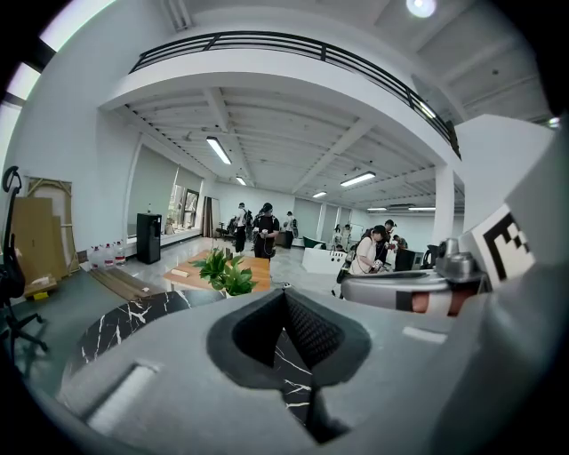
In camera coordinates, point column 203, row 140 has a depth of 2.527m.
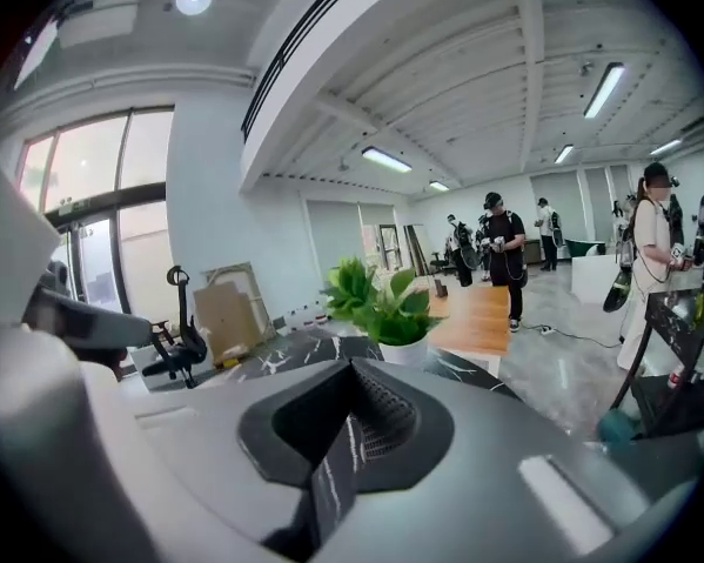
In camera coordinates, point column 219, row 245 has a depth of 2.303m.
